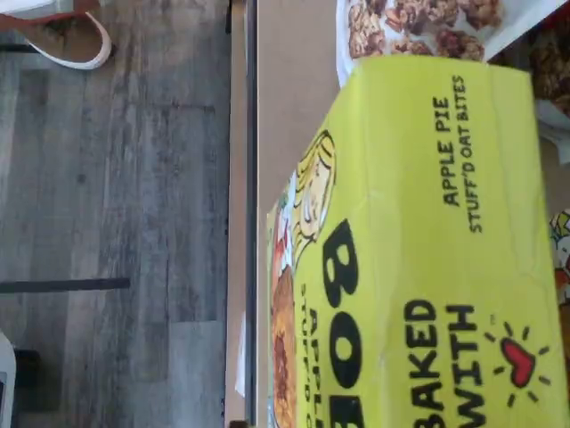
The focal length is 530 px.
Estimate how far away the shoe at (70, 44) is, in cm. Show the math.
Physical span: about 13.4 cm
Endpoints: (38, 52), (108, 36)
Span in pixels = sqrt((108 - 38)^2 + (52 - 36)^2) = 72 px
Distance = focal length * physical span / span in pixels = 530 * 13.4 / 72 = 98.6 cm
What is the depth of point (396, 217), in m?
0.126
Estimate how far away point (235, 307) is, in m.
0.912
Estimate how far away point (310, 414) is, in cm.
16.3
